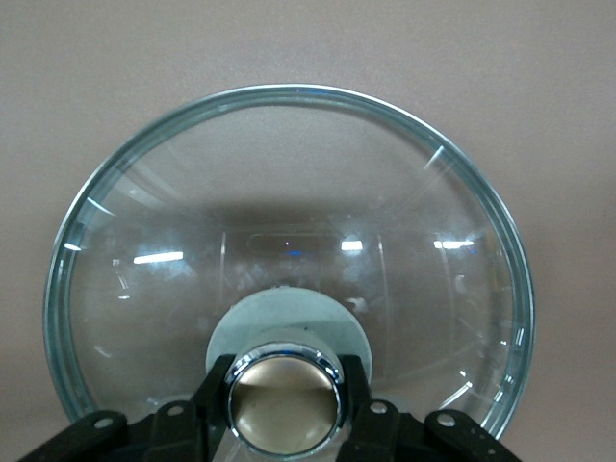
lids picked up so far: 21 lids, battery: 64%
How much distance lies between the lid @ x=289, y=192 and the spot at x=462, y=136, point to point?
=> They're about 9.4 cm apart.
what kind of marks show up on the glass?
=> it has bright white light reflections and some faint smudges.
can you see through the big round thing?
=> yes, you can
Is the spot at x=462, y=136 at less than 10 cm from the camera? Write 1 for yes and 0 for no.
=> 0
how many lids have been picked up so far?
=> 21 lids
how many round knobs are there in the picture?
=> there's one round knob.
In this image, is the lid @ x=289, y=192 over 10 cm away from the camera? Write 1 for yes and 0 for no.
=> 1
